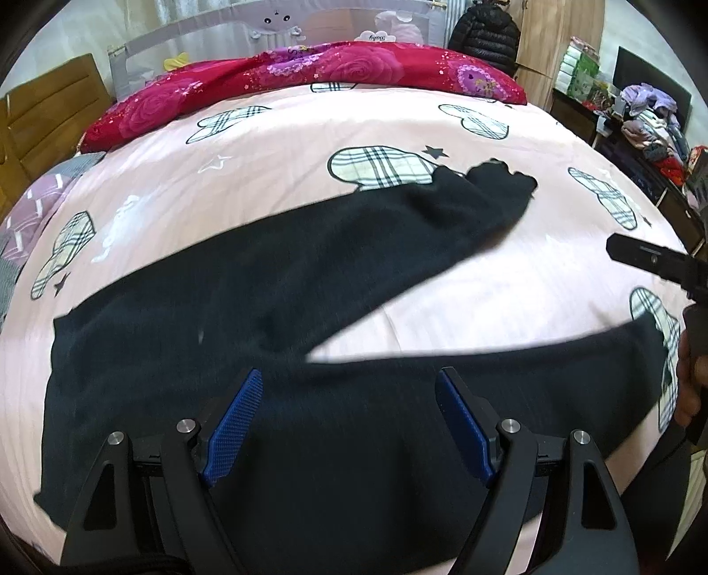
Query: What's the camera's distance to the point at [423, 420], in centimeters? Reply in plain English.
Result: That's 15.1 cm.
Query: I'm trying to figure out if the point at [569, 189] or the point at [282, 325] is closer to the camera. Which? Reply in plain English.
Result: The point at [282, 325] is in front.
Query: Figure out whether the point at [495, 381] or the point at [377, 323] is nearer the camera. Reply in plain English.
Result: The point at [495, 381] is closest.
Query: Where along the depth axis is the point at [302, 156], counting from the camera, in centimeters? Reply in plain English.
Result: The point at [302, 156] sits about 35.9 cm away.
Query: Give me the range from the camera to the point at [155, 193]. I need it in centimeters. Reply in plain English.
Result: Estimated at 32.7 cm.
Query: Calculate the distance from the point at [569, 189] to the point at [302, 156]. I need it in centimeters. Reply in plain English.
Result: Roughly 47.2 cm in a straight line.
